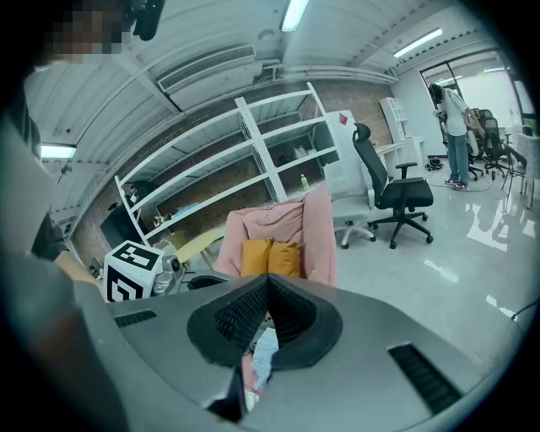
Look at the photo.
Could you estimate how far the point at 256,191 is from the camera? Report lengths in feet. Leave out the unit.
6.9
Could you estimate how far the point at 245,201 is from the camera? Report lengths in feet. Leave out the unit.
6.9
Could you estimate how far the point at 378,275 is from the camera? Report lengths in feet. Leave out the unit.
2.6
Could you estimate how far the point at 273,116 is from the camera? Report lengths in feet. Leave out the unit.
5.9
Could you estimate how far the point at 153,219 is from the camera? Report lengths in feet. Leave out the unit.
6.1
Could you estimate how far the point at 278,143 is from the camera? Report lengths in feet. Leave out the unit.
6.3
